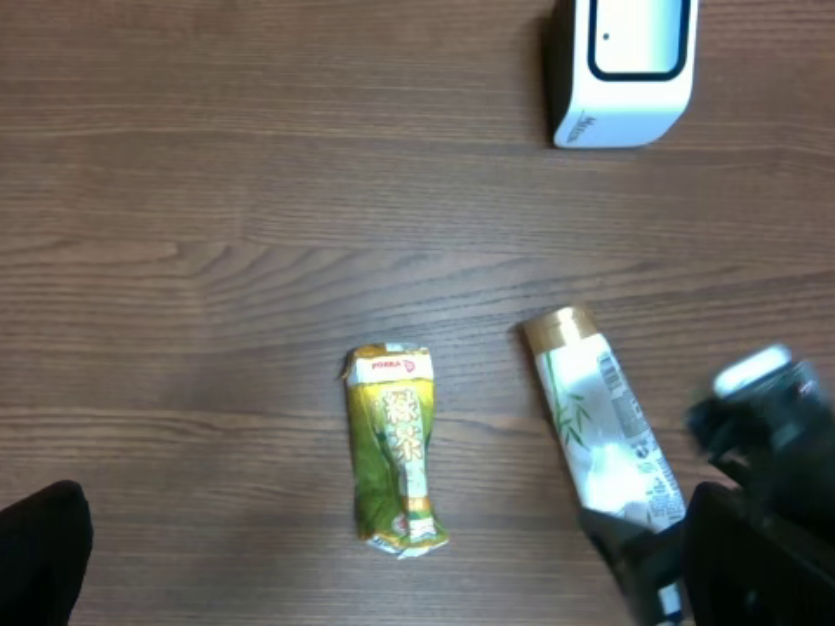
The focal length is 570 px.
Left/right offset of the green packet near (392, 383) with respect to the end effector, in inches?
I'd say 0.4 inches right.

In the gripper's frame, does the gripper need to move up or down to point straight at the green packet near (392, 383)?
Move down.

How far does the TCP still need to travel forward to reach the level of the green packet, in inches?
Roughly 9.5 inches ahead of the tips.

